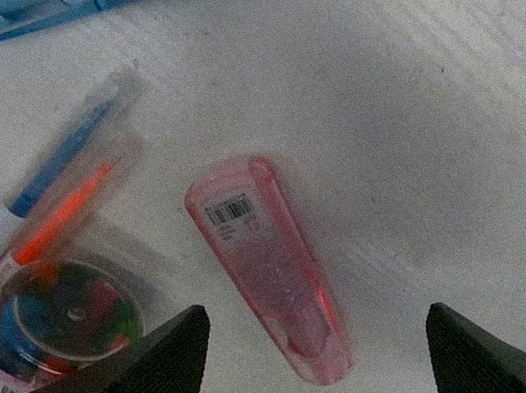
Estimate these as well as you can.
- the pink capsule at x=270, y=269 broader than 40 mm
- no
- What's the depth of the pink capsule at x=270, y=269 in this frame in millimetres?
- 149 mm
